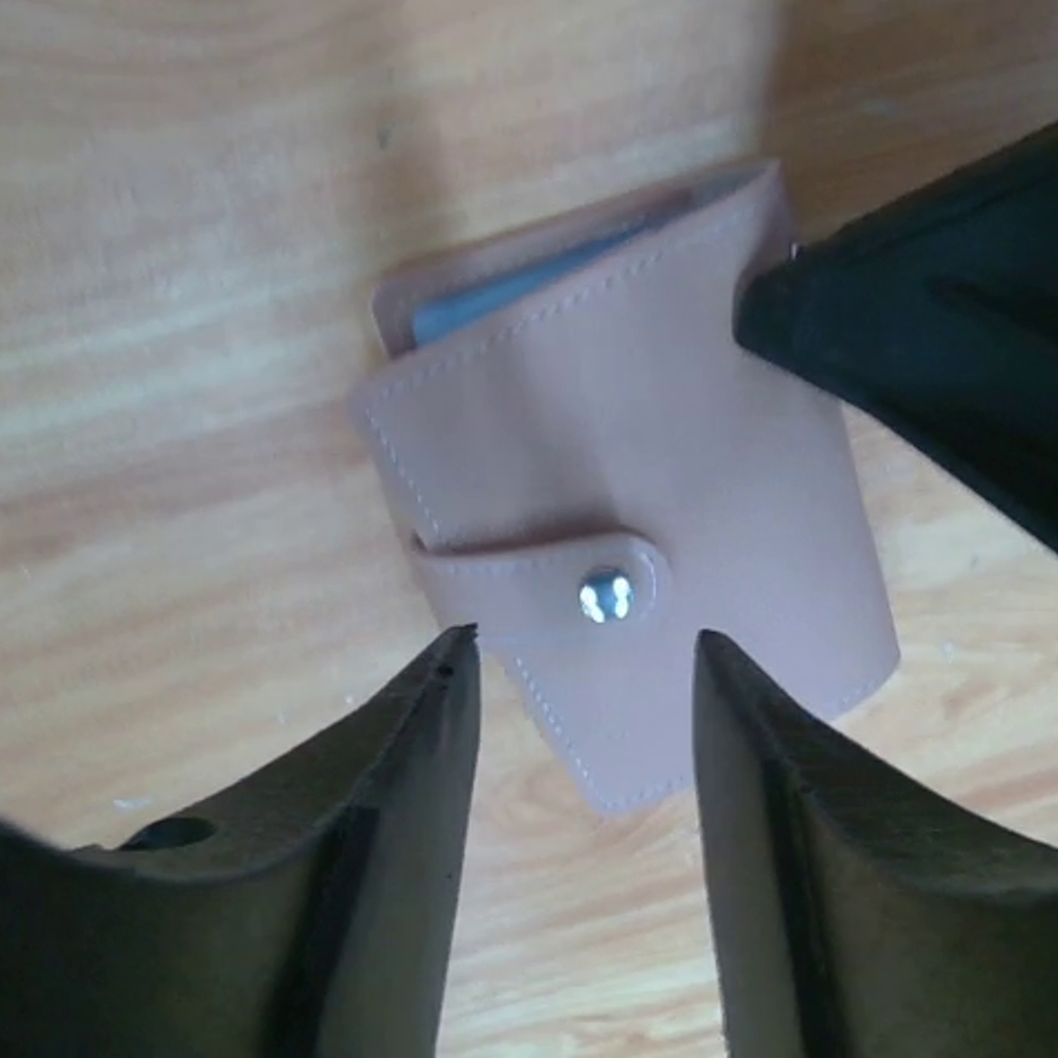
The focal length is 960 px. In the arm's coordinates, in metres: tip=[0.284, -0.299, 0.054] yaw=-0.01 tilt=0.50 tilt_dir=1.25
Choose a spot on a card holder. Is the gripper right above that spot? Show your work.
Card holder: pixel (619, 474)
Going straight down, the gripper lands at: (560, 570)
Error right in the image ~ 0.011 m
Error up in the image ~ 0.017 m
Image right, in the arm's axes = (cos(yaw), sin(yaw)) = (cos(-0.01), sin(-0.01)) = (1.000, -0.010)
Image up, in the arm's axes = (-sin(yaw), cos(yaw)) = (0.010, 1.000)
Move = error right * image right + error up * image up = 0.011 * (1.000, -0.010) + 0.017 * (0.010, 1.000) = (0.011, 0.017) m
Goal = tip + move = (0.284, -0.299) + (0.011, 0.017) = (0.295, -0.282) m
Distance to move = sqrt(0.011**2 + 0.017**2) = 0.02025 m
Lined up (within 0.02 m)? 0.02025 >= 0.02, so no
